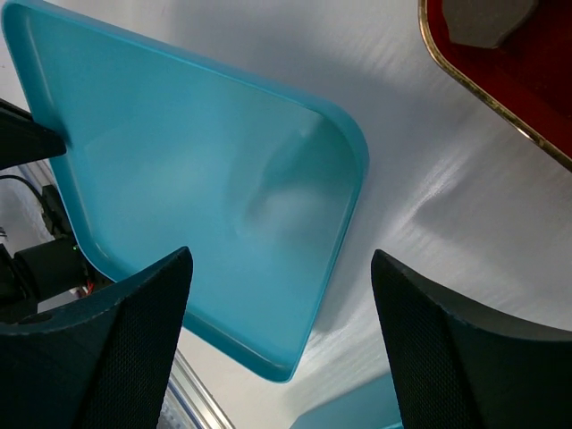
what's the real distance the surface at x=401, y=37 to the surface at x=131, y=285
Give it in millimeters. Number only.
137
Estimate the distance from the camera to the surface at x=131, y=285. Give it in millimeters. Number only.
100
Is it the surface at x=511, y=293 or the surface at x=413, y=294 that's closer to the camera?
surface at x=413, y=294
Next: depth of the surface at x=166, y=117 minus depth of the surface at x=354, y=185. Give it in millimeters. Number only.
24
